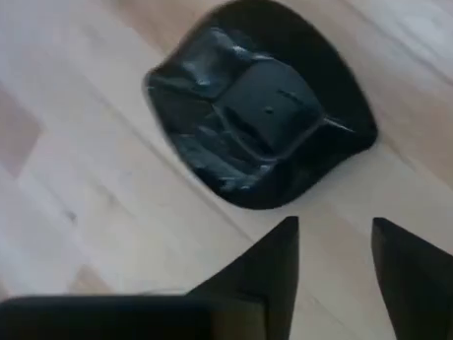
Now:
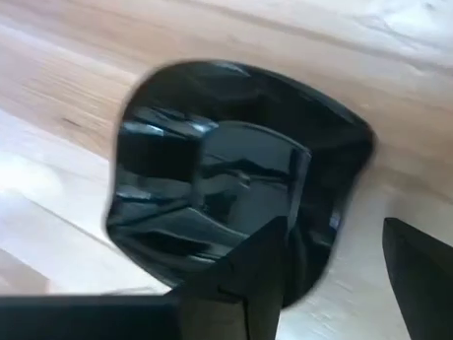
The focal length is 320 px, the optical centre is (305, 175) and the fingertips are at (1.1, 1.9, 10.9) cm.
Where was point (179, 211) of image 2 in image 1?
[204, 100]
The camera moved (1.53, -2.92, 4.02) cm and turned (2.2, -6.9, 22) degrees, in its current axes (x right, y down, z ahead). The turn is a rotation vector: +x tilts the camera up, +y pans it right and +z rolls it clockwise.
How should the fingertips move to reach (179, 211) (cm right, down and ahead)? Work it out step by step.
In image 1: (204, 100)
Lens distortion: small
With the camera's turn undone = (204, 100) rotated by (-2.2, 6.9, -22) degrees = (227, 149)
Parallax in y = 149 - 211 = -62 px
Pixels from centre = 149 - 175 = -26 px
Depth = (focal length · move down - pixels from centre · move ahead) / parallax = (320 · (-2.92) - (-26) · 4.02) / (-62) = (-934.4 - (-104.52)) / (-62) = -829.88 / (-62) = 13.4 cm
Right of the camera = (x - centre x) · depth / focal length = (179 - 305) · 13.4 / 320 = -5.3 cm
Down from the camera = (y - centre y) · depth / focal length = (211 - 175) · 13.4 / 320 = 1.5 cm
Offset = (right, down, depth) - fingertips = (-5.3, 1.5, 13.4) - (1.1, 1.9, 10.9) = (-6.4, -0.4, 2.5) cm
Is that point where the fingertips would close? no
